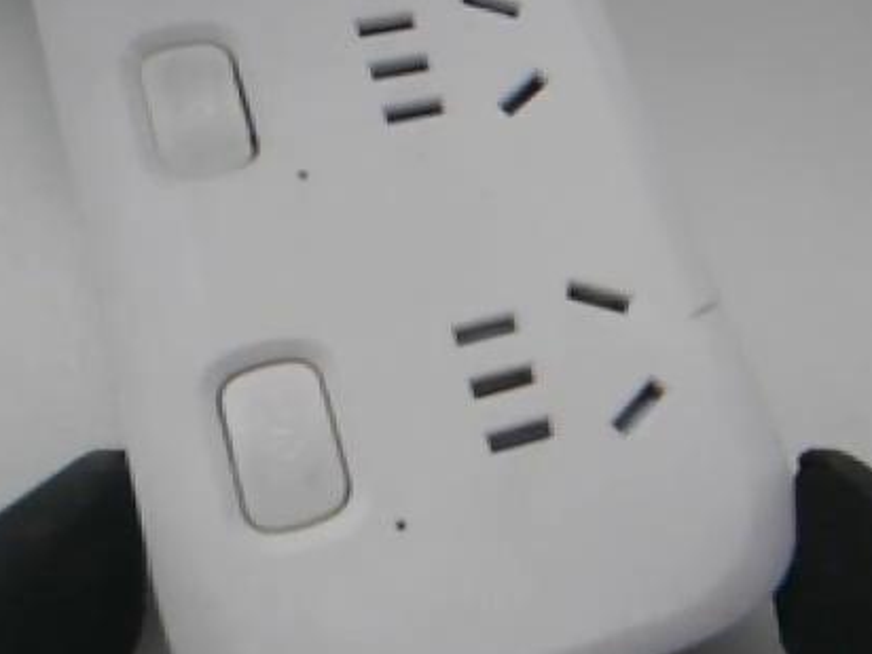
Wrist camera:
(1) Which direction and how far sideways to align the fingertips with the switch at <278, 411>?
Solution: Maybe 19 millimeters to the left.
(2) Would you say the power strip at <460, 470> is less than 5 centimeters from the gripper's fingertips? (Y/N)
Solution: Y
